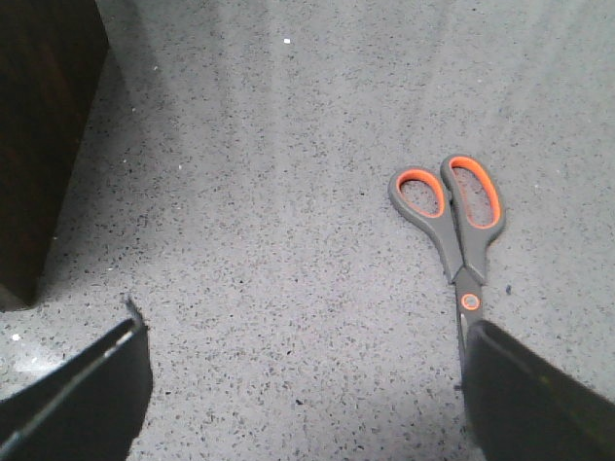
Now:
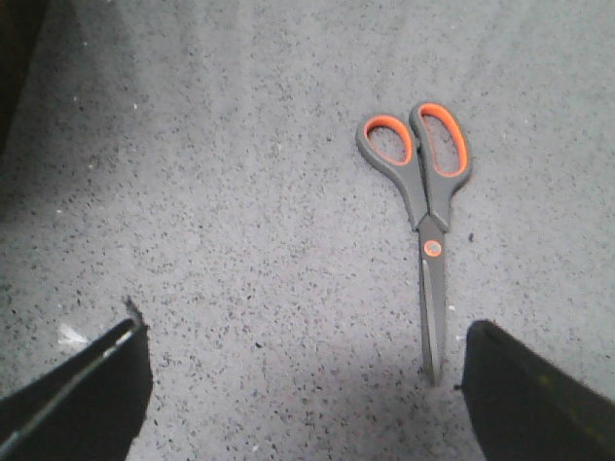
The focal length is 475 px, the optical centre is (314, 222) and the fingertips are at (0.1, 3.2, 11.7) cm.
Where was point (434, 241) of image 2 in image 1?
[471, 294]
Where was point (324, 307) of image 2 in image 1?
[363, 363]
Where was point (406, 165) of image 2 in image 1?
[439, 218]
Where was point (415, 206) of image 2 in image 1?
[450, 259]
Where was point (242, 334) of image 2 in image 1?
[283, 390]
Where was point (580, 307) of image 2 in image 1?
out of view
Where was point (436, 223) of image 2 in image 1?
[473, 275]
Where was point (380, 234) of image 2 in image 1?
[417, 287]
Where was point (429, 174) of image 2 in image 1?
[463, 226]
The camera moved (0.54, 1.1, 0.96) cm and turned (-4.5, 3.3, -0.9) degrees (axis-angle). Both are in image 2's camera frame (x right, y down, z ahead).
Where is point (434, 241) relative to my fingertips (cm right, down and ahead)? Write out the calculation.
Match in image 1: (471, 294)
Lens distortion: small
Corrected for the turn = (471, 294) rotated by (4.5, -3.3, 0.9) degrees = (439, 257)
Disparity in y = 257 - 241 = 16 px
Pixels from centre = 257 - 222 = 35 px
Depth = (focal length · move down - pixels from centre · move ahead) / disparity = (475 · 1.1 - 35 · 0.96) / 16 = (522.5 - 33.6) / 16 = 488.9 / 16 = 30.6 cm
Right of the camera = (x - centre x) · depth / focal length = (434 - 314) · 30.6 / 475 = 7.7 cm
Down from the camera = (y - centre y) · depth / focal length = (241 - 222) · 30.6 / 475 = 1.2 cm
Offset = (right, down, depth) - fingertips = (7.7, 1.2, 30.6) - (0.1, 3.2, 11.7) = (7.6, -2.0, 18.9) cm
Would the fingertips close on that exact spot? no
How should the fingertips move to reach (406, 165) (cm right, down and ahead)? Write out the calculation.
Match in image 1: (439, 218)
Lens distortion: small
Corrected for the turn = (439, 218) rotated by (4.5, -3.3, 0.9) degrees = (411, 183)
Disparity in y = 183 - 165 = 18 px
Pixels from centre = 183 - 222 = -39 px
Depth = (focal length · move down - pixels from centre · move ahead) / disparity = (475 · 1.1 - (-39) · 0.96) / 18 = (522.5 - (-37.44)) / 18 = 559.94 / 18 = 31.1 cm
Right of the camera = (x - centre x) · depth / focal length = (406 - 314) · 31.1 / 475 = 6.0 cm
Down from the camera = (y - centre y) · depth / focal length = (165 - 222) · 31.1 / 475 = -3.7 cm
Offset = (right, down, depth) - fingertips = (6.0, -3.7, 31.1) - (0.1, 3.2, 11.7) = (5.9, -6.9, 19.4) cm
Would the fingertips close on that exact spot? no
